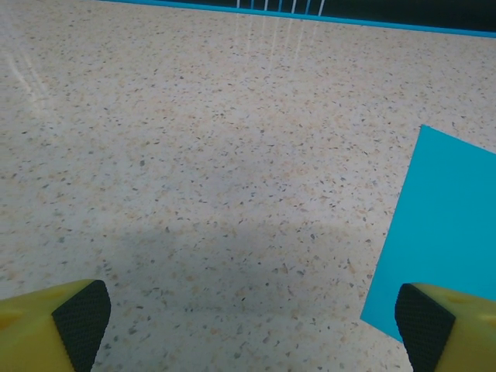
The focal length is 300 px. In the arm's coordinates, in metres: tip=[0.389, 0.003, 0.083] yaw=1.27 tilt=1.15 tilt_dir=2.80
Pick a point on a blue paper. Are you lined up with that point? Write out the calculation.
Blue paper: pixel (439, 243)
Going straight down, the gripper lands at: (236, 344)
Gap right in the image: about 0.131 m
Gap up in the image: about 0.064 m
Image right, in the arm's axes = (cos(yaw), sin(yaw)) = (cos(1.27), sin(1.27)) = (0.296, 0.955)
Image up, in the arm's axes = (-sin(yaw), cos(yaw)) = (-0.955, 0.296)
Move = gap right * image right + gap up * image up = 0.131 * (0.296, 0.955) + 0.064 * (-0.955, 0.296) = (-0.022, 0.144) m
Goal = tip + move = (0.389, 0.003) + (-0.022, 0.144) = (0.367, 0.147) m
Distance to move = sqrt((-0.022)^2 + 0.144^2) = 0.146 m
Lined up (within 0.02 m)? 0.146 >= 0.02, so no
